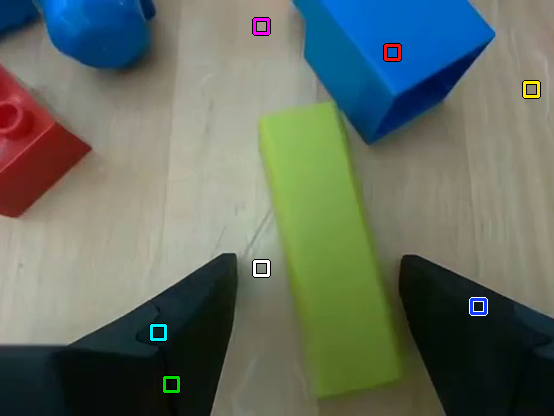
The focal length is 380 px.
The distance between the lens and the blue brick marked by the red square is 9.0 cm.
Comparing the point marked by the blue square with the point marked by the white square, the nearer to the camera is the point marked by the blue square.
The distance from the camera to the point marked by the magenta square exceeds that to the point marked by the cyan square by 6.2 cm.
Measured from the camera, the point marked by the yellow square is 11.8 cm away.
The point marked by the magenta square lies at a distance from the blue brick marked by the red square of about 5.5 cm.
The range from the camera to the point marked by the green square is 6.1 cm.
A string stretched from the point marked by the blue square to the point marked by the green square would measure 5.8 cm.
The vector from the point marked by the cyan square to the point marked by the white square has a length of 4.9 cm.
